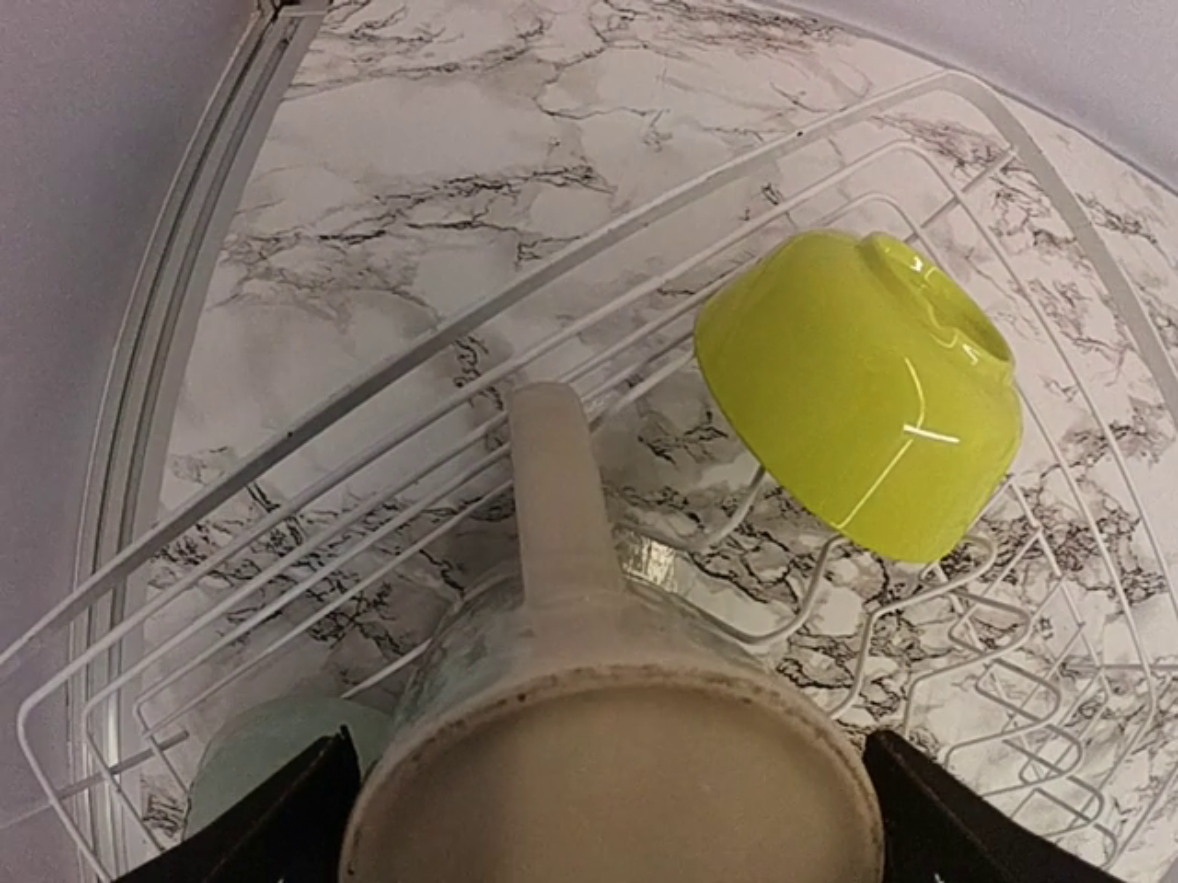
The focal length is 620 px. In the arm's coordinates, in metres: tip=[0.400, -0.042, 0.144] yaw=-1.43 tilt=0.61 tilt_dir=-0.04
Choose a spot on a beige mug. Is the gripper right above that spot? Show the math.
Beige mug: at (586, 736)
Going straight down, the gripper lands at: (607, 776)
Offset right in the image ≈ -0.005 m
Offset up in the image ≈ 0.014 m
Image right, in the arm's axes = (cos(yaw), sin(yaw)) = (cos(-1.43), sin(-1.43)) = (0.140, -0.990)
Image up, in the arm's axes = (-sin(yaw), cos(yaw)) = (0.990, 0.140)
Move = offset right * image right + offset up * image up = -0.005 * (0.140, -0.990) + 0.014 * (0.990, 0.140) = (0.013, 0.007) m
Target = tip + move = (0.400, -0.042) + (0.013, 0.007) = (0.413, -0.035) m
Distance to move = sqrt(0.013^2 + 0.007^2) = 0.015 m
Lined up (within 0.02 m)? 0.015 < 0.02, so yes
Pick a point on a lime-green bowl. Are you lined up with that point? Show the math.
Lime-green bowl: at (860, 376)
Going straight down, the gripper lands at: (607, 776)
Offset right in the image ≈ 0.067 m
Offset up in the image ≈ 0.077 m
Image right, in the arm's axes = (cos(yaw), sin(yaw)) = (cos(-1.43), sin(-1.43)) = (0.140, -0.990)
Image up, in the arm's axes = (-sin(yaw), cos(yaw)) = (0.990, 0.140)
Move = offset right * image right + offset up * image up = 0.067 * (0.140, -0.990) + 0.077 * (0.990, 0.140) = (0.086, -0.056) m
Target = tip + move = (0.400, -0.042) + (0.086, -0.056) = (0.486, -0.098) m
Distance to move = sqrt(0.086^2 + (-0.056)^2) = 0.103 m
Lined up (within 0.02 m)? 0.103 >= 0.02, so no
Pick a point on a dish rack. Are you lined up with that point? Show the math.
Dish rack: at (1064, 707)
Going straight down, the gripper lands at: (607, 776)
Offset right in the image ≈ 0.264 m
Offset up in the image ≈ -0.060 m, after correcting for the viewing angle (in raw pixels, the point is above the landing spot)
Image right, in the arm's axes = (cos(yaw), sin(yaw)) = (cos(-1.43), sin(-1.43)) = (0.140, -0.990)
Image up, in the arm's axes = (-sin(yaw), cos(yaw)) = (0.990, 0.140)
Move = offset right * image right + offset up * image up = 0.264 * (0.140, -0.990) + (-0.060) * (0.990, 0.140) = (-0.022, -0.270) m
Target = tip + move = (0.400, -0.042) + (-0.022, -0.270) = (0.378, -0.312) m
Distance to move = sqrt((-0.022)^2 + (-0.270)^2) = 0.271 m
Lined up (within 0.02 m)? 0.271 >= 0.02, so no
